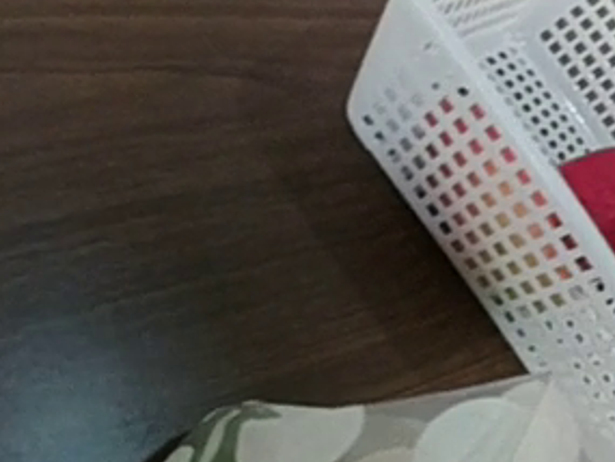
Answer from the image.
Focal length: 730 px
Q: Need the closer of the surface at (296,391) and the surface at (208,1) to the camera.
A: The surface at (296,391)
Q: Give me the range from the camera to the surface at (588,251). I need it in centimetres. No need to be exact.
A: 25 centimetres
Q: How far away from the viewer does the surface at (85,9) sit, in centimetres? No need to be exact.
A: 32 centimetres
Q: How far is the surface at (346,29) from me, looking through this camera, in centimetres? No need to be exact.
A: 40 centimetres
